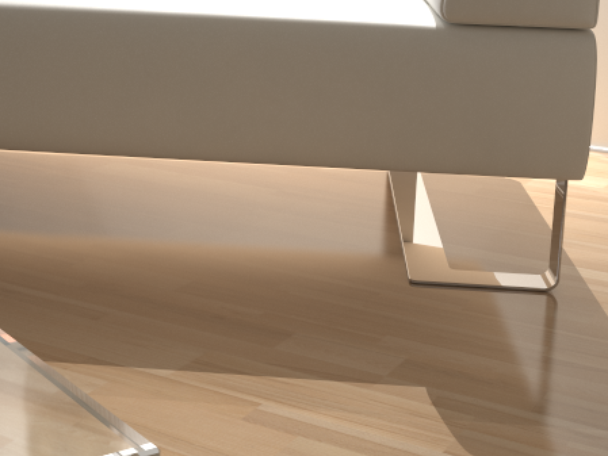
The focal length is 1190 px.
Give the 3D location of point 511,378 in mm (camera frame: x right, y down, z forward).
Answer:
(229, 164, 1365)

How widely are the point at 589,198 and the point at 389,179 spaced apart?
37 centimetres

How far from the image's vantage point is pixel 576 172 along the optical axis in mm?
1481

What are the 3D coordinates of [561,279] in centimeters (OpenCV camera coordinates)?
(36, 7, 173)

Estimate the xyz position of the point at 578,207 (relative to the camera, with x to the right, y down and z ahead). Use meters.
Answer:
(0.48, -0.04, 2.13)

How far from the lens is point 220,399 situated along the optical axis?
1260 mm

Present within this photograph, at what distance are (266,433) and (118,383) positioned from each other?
19 centimetres

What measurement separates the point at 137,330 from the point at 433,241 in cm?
59

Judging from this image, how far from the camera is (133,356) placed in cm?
136

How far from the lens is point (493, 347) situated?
1.45 meters

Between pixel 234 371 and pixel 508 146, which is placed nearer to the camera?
pixel 234 371

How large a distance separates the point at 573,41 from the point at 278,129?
37 cm

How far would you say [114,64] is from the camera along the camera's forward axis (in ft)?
4.76

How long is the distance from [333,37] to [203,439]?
529mm

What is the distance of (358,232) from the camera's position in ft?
6.26

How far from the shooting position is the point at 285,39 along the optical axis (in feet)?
4.73

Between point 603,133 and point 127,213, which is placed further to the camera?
point 603,133

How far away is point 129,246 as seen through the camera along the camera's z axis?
1.76 meters

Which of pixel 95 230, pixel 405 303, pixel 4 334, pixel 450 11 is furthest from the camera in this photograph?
pixel 95 230

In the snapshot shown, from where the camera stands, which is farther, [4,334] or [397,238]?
[397,238]

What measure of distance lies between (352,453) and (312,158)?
1.44ft

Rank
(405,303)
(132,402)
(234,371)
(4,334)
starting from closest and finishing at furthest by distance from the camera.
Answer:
1. (4,334)
2. (132,402)
3. (234,371)
4. (405,303)

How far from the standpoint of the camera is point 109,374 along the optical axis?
1.31 meters
